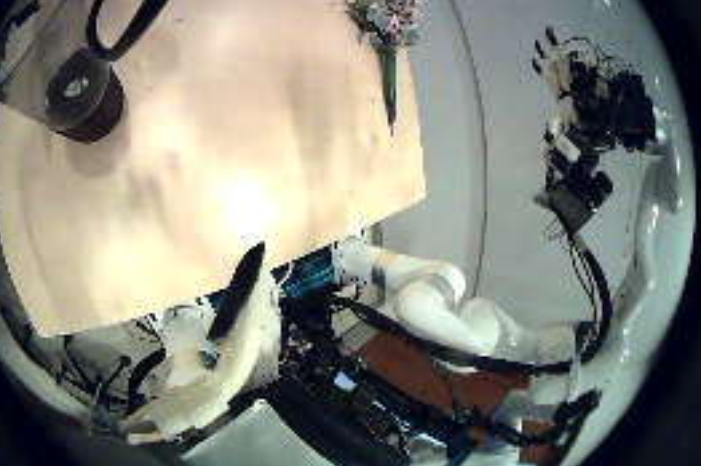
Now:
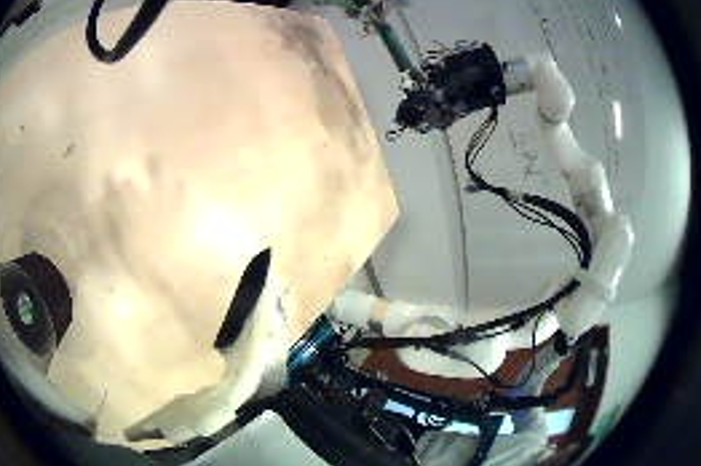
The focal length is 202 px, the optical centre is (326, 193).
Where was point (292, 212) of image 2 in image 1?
[333, 137]
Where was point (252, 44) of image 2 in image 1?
[335, 9]
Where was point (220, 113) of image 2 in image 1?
[301, 43]
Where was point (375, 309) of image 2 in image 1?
[379, 261]
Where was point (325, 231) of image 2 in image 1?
[354, 169]
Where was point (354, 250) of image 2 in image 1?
[375, 202]
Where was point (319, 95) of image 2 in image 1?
[378, 64]
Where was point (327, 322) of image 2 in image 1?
[329, 264]
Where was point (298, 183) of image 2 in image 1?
[344, 118]
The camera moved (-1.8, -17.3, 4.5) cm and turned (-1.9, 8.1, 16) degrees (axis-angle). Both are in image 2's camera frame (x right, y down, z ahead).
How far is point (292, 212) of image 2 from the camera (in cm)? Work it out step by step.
In image 1: (333, 137)
Lens distortion: small
With the camera's turn undone = (333, 137) rotated by (1.9, -8.1, -16) degrees = (288, 133)
Disparity in y = 133 - 212 = -79 px
Pixels from centre = 133 - 193 = -60 px
Depth = (focal length * move down - pixels from centre * move ahead) / disparity = (202 * (-17.3) - (-60) * 4.5) / (-79) = (-3494.6 - (-270)) / (-79) = -3224.6 / (-79) = 40.8 cm
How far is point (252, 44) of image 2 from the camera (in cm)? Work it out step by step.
In image 1: (335, 9)
Lens distortion: too large to triangulate
Depth: about 35.9 cm
